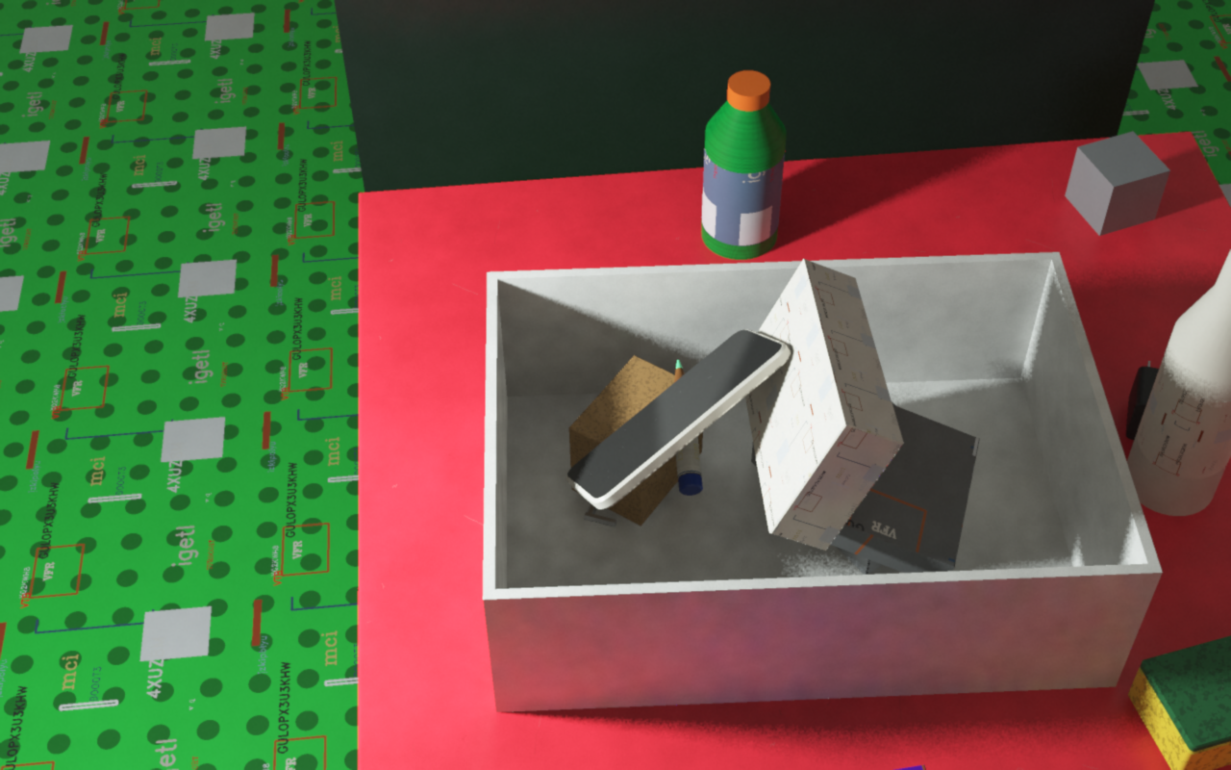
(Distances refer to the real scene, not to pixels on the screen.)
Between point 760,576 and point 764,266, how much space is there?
0.203 metres

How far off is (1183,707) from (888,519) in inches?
7.97

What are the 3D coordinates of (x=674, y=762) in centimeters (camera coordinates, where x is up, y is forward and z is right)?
(-22.4, 98.0, 3.5)

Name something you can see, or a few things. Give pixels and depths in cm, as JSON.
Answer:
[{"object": "box", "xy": [916, 500], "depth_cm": 97.7}, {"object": "phone", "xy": [676, 417], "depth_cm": 99.5}]

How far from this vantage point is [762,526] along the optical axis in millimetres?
1093

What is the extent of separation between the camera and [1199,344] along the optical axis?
3.274 feet

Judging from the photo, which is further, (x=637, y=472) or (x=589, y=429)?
(x=589, y=429)

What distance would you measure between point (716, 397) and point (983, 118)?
660 mm

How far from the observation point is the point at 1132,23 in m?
1.460

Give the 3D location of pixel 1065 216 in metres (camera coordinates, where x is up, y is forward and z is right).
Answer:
(0.133, 1.297, 0.354)

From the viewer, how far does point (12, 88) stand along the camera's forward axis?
247.5 cm

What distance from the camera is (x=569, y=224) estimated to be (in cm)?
129.5

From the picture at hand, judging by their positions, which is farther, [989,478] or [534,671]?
[989,478]

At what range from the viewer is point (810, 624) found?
0.946m

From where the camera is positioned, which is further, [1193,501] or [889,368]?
[889,368]

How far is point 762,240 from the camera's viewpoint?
125.7cm

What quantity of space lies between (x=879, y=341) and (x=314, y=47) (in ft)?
5.284

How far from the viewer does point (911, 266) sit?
109.1 cm
